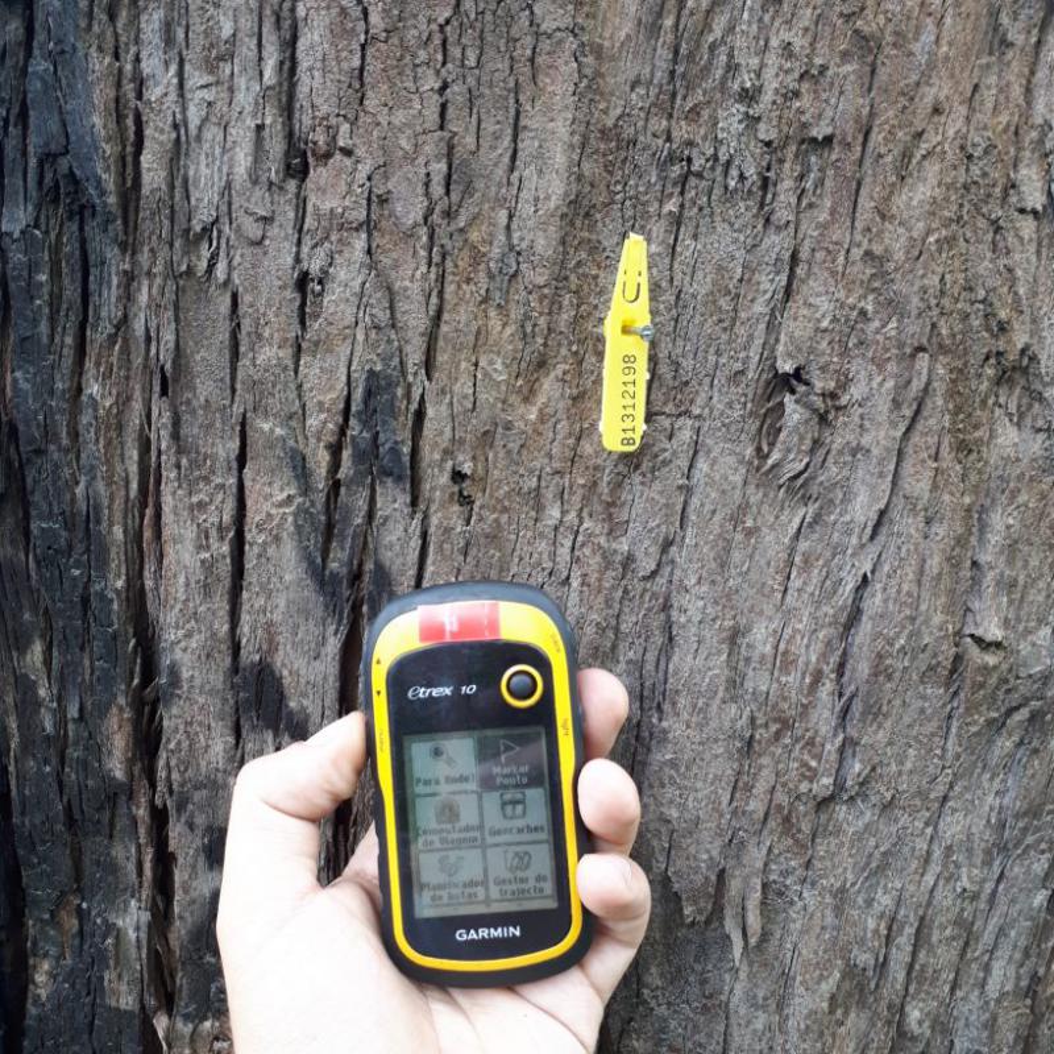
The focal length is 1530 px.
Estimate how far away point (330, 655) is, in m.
0.425
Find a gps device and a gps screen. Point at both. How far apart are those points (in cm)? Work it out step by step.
Gps device: pixel (477, 784), depth ≈ 40.2 cm
Gps screen: pixel (480, 821), depth ≈ 40.2 cm
Gap across the image ≈ 1.0 cm
Depth gap = 40.2 − 40.2 = 0.0 cm
Straight-line distance = √(gap across the image² + depth gap²) = √(1.0² + 0.0²) = 1.0 cm
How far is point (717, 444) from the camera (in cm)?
40.7
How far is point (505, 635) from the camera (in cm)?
39.5
